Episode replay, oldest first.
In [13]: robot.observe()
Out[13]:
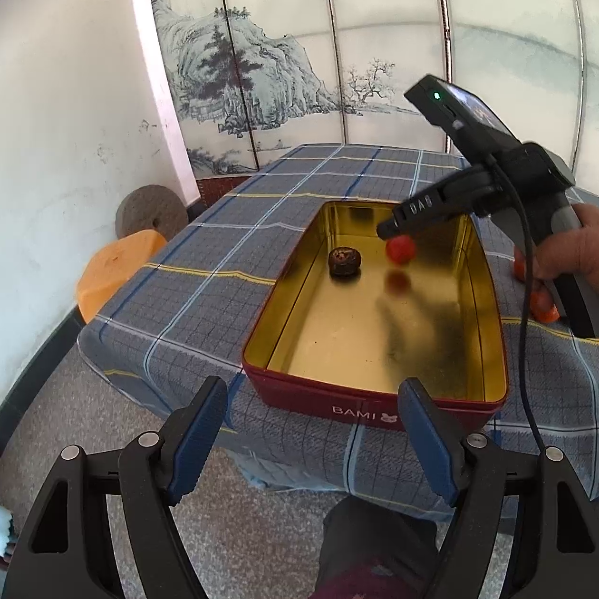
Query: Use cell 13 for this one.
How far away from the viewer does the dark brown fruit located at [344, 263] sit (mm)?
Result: 299 millimetres
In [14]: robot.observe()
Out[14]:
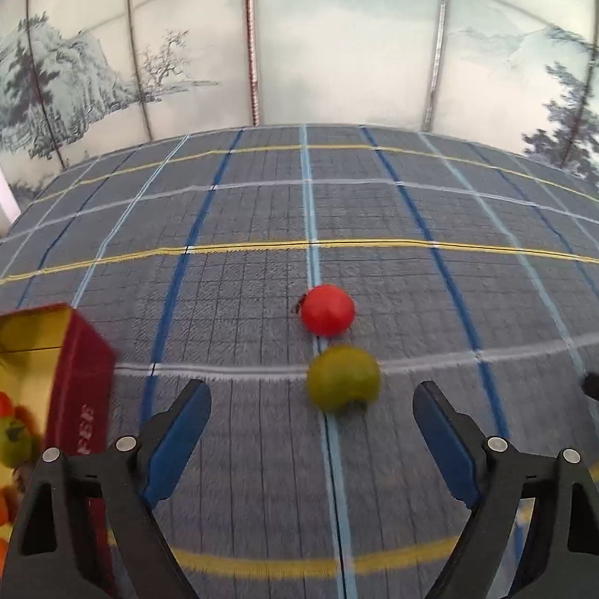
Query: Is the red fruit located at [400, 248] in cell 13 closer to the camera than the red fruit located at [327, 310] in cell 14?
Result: no
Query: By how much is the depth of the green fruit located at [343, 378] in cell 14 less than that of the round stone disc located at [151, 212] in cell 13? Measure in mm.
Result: 1261 millimetres
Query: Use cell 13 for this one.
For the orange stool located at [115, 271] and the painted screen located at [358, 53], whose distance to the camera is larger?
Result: the painted screen
